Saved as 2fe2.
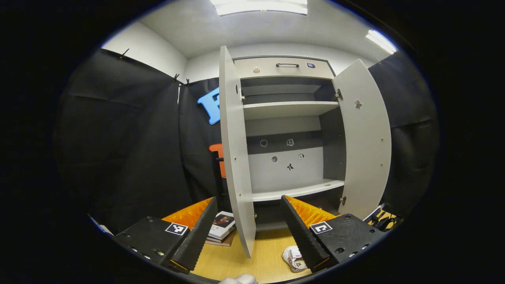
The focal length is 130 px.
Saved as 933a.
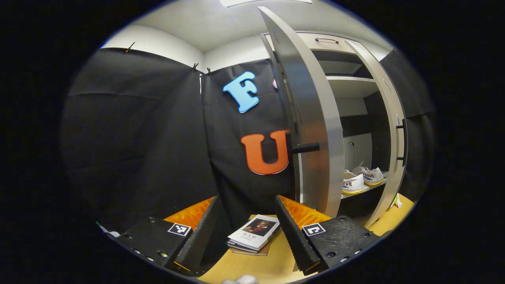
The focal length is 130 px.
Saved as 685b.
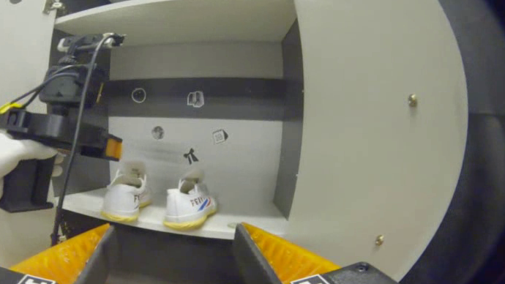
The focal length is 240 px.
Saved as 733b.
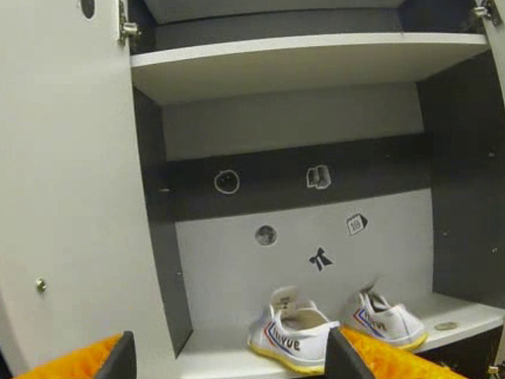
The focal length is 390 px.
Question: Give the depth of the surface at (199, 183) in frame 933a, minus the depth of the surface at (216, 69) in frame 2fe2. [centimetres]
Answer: -60.5

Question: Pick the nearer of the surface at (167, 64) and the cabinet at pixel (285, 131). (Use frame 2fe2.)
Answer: cabinet at pixel (285, 131)

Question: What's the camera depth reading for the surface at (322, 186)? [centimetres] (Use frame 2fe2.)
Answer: 51.0

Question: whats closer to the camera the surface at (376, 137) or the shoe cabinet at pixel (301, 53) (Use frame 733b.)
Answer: shoe cabinet at pixel (301, 53)

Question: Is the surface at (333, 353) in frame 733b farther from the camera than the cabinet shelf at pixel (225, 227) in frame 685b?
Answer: no

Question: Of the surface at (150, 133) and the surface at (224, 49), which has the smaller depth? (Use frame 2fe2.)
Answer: surface at (224, 49)

